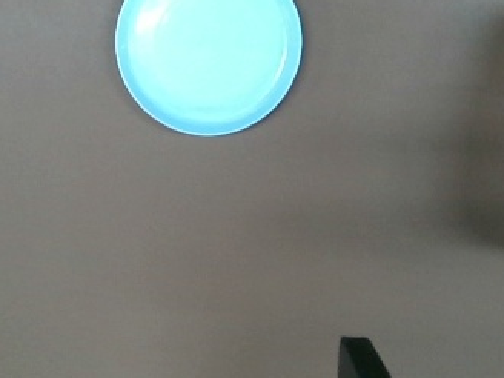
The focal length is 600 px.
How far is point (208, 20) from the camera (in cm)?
60.1
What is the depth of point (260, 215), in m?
0.64
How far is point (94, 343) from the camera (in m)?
0.67
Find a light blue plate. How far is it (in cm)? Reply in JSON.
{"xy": [211, 23], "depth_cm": 60.1}
